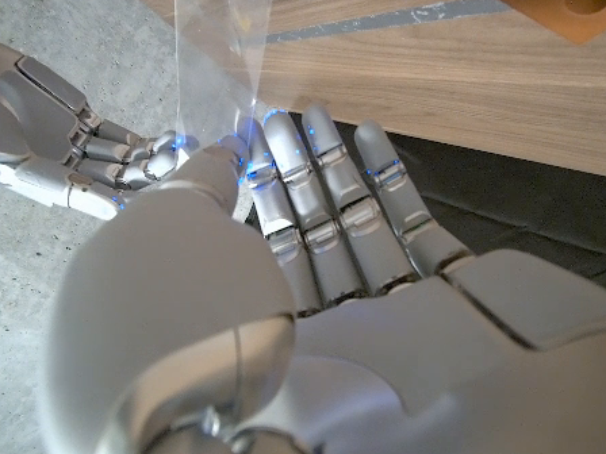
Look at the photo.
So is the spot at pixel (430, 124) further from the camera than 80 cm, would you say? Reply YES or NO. NO.
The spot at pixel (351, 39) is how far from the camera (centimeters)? 37.9 cm.
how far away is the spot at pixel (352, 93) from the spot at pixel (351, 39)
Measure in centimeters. 14.3 cm.
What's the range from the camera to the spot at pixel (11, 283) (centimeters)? 69.6 cm.
